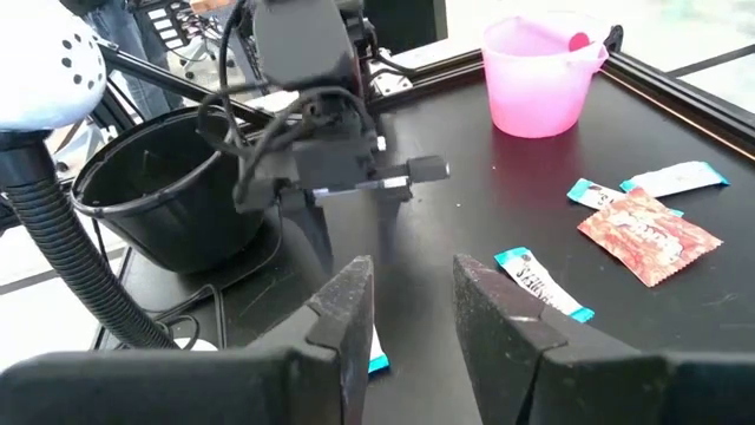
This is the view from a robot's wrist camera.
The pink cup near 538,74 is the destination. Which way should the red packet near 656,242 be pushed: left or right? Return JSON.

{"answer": "left"}

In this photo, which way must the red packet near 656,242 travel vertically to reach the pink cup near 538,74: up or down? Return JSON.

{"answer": "up"}

